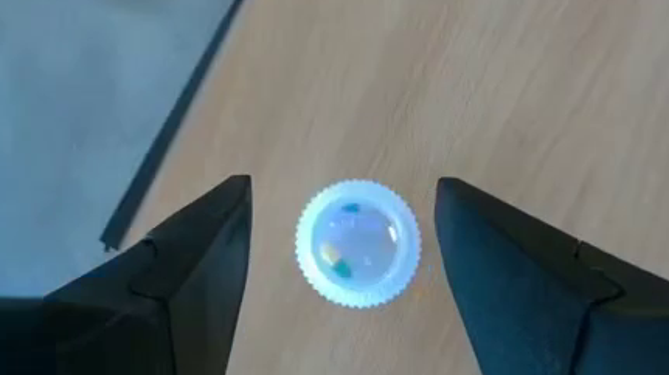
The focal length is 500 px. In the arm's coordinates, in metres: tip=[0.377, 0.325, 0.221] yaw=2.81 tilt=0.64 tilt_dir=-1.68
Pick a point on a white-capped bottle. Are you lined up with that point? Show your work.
White-capped bottle: pixel (356, 242)
Spot straight below the gripper: (371, 222)
Offset right in the picture ≈ -0.006 m
Offset up in the picture ≈ -0.007 m
Picture right, in the arm's axes = (cos(yaw), sin(yaw)) = (cos(2.81), sin(2.81)) = (-0.946, 0.326)
Picture up, in the arm's axes = (-sin(yaw), cos(yaw)) = (-0.326, -0.946)
Move = offset right * picture right + offset up * picture up = -0.006 * (-0.946, 0.326) + (-0.007) * (-0.326, -0.946) = (0.008, 0.005) m
Goal = tip + move = (0.377, 0.325) + (0.008, 0.005) = (0.385, 0.330) m
Length of the move = sqrt(0.008^2 + 0.005^2) = 0.009 m
Lined up (within 0.02 m)? 0.009 < 0.02, so yes
